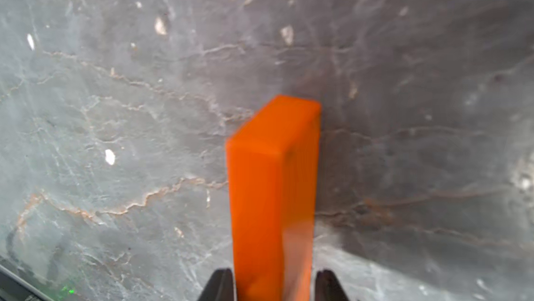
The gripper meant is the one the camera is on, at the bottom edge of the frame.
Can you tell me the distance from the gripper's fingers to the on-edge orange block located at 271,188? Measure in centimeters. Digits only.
4.1
